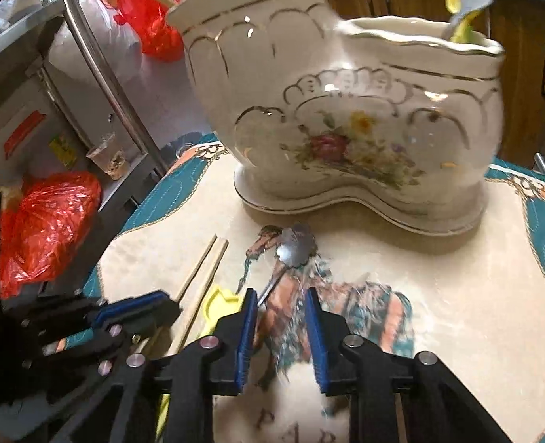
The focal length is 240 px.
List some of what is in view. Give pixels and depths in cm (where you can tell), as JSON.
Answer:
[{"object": "metal rail", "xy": [99, 69]}, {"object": "metal spoon", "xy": [295, 247], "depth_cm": 15.6}, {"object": "plastic cup", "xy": [108, 155], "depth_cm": 39.7}]

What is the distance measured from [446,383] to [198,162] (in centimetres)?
27.0

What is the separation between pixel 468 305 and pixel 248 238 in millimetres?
151

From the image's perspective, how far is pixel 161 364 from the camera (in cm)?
6.8

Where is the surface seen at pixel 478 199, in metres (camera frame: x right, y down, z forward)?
(0.128, -0.016, 0.112)

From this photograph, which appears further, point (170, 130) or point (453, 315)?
point (170, 130)

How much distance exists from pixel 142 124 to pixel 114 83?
114mm

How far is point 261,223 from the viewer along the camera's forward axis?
0.177 meters

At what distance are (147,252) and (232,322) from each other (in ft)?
0.457

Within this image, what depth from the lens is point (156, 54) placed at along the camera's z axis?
25.71 inches

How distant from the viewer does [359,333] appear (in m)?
0.111

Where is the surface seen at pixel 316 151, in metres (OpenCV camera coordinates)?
(0.022, -0.035, 0.118)

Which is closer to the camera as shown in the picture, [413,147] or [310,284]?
[413,147]

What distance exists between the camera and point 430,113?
7.0 cm

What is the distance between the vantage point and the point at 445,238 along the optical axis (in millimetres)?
125

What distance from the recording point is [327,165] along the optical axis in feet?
0.418

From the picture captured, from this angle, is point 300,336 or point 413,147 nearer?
point 413,147

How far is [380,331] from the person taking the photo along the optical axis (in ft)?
0.355
